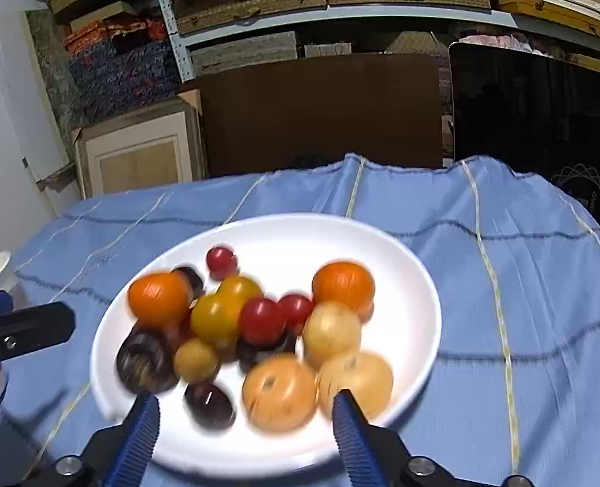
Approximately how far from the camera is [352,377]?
17.7 centimetres

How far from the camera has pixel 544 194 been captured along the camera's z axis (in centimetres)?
40.3

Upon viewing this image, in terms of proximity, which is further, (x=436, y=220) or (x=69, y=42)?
(x=69, y=42)

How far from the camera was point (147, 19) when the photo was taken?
146.2 cm

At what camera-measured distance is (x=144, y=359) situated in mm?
212

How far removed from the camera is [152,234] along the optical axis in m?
0.446

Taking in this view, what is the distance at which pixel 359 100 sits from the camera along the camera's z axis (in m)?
1.104

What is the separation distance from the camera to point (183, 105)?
1.190 meters

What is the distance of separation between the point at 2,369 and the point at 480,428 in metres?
0.408

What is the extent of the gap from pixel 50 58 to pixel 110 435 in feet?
5.824

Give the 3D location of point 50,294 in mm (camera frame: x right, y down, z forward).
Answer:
(-307, 53, 358)

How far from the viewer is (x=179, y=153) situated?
124.7 centimetres

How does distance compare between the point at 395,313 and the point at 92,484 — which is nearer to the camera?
the point at 92,484

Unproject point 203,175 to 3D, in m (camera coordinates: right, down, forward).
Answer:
(-0.348, -0.259, 1.269)

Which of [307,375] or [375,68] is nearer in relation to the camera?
[307,375]

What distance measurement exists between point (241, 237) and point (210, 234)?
3.1 cm

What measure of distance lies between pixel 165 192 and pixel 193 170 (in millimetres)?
736

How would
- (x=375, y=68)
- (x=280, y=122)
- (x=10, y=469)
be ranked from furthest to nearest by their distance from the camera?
1. (x=280, y=122)
2. (x=375, y=68)
3. (x=10, y=469)

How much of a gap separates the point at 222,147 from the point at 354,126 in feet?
1.572

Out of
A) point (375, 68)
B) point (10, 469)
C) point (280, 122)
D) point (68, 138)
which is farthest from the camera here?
point (68, 138)

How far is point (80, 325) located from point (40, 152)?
137.3cm

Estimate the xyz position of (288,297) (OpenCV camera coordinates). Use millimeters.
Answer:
(-8, 38, 253)

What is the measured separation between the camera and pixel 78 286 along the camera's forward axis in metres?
0.362
